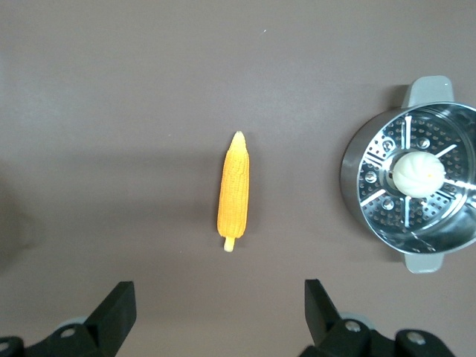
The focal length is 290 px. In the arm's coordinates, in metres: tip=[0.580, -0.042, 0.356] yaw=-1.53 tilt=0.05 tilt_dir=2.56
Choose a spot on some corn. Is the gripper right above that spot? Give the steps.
Corn: at (235, 178)
Going straight down, the gripper lands at: (237, 185)
Error right in the image ~ -0.004 m
Error up in the image ~ 0.012 m
Image right, in the arm's axes = (cos(yaw), sin(yaw)) = (cos(-1.53), sin(-1.53)) = (0.041, -0.999)
Image up, in the arm's axes = (-sin(yaw), cos(yaw)) = (0.999, 0.041)
Move = error right * image right + error up * image up = -0.004 * (0.041, -0.999) + 0.012 * (0.999, 0.041) = (0.012, 0.004) m
New position = tip + move = (0.580, -0.042) + (0.012, 0.004) = (0.592, -0.038) m
Length of the move = sqrt(0.012**2 + 0.004**2) = 0.013 m
Lined up (within 0.02 m)? 0.013 < 0.02, so yes
